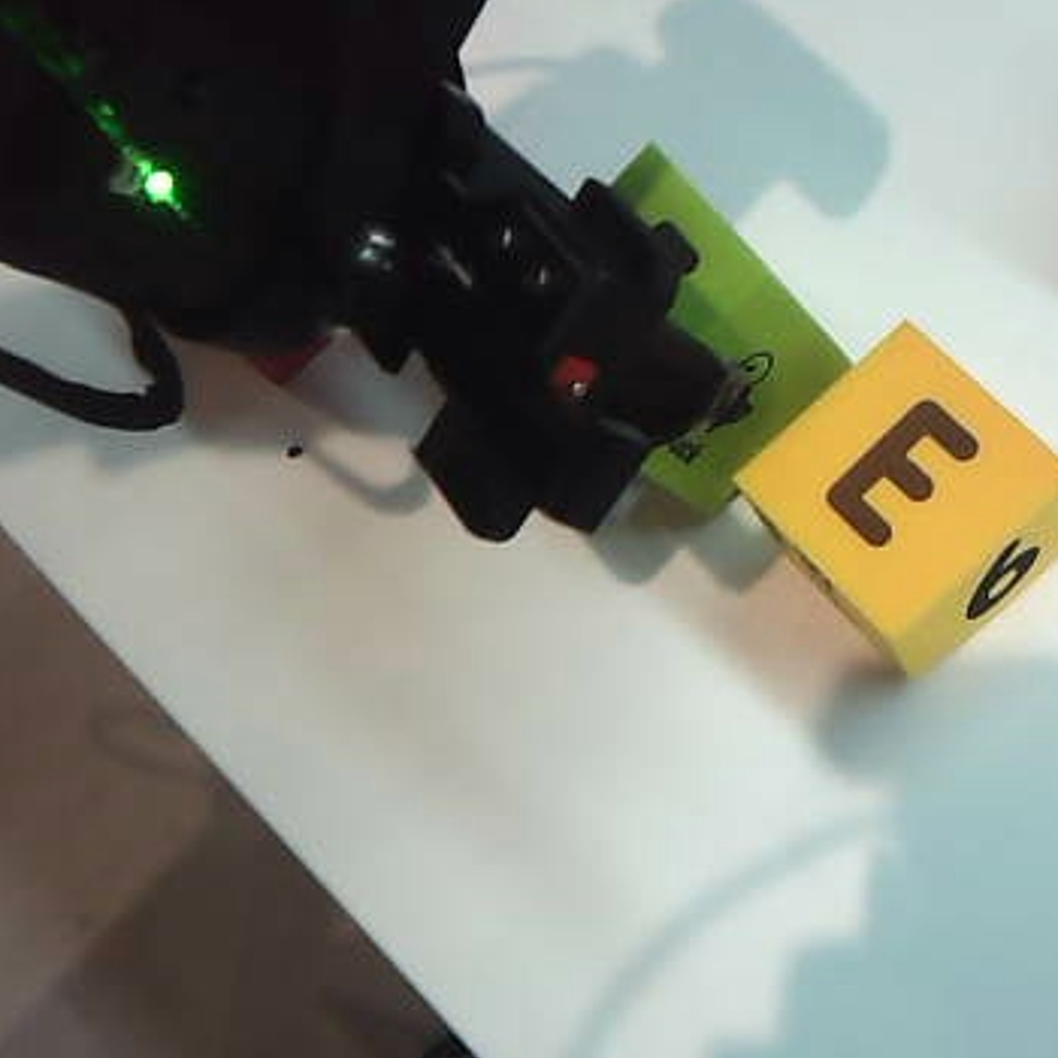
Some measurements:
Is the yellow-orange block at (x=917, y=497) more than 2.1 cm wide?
Yes
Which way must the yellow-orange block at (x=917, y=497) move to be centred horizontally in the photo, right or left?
Left
